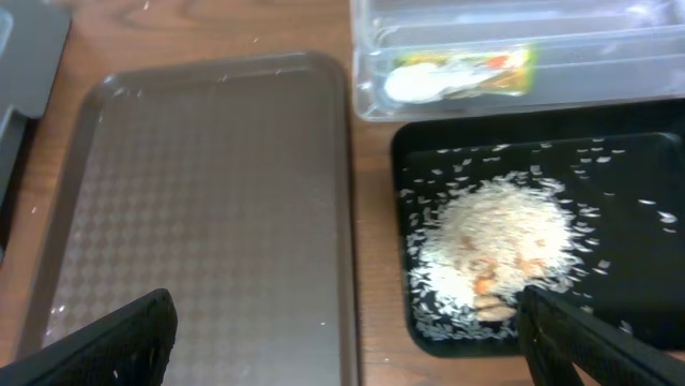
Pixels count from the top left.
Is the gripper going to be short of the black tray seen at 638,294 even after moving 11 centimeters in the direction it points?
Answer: yes
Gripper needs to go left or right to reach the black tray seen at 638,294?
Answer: right
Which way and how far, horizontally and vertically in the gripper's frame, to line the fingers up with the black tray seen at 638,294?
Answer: 23.4 centimeters right, then 11.5 centimeters down
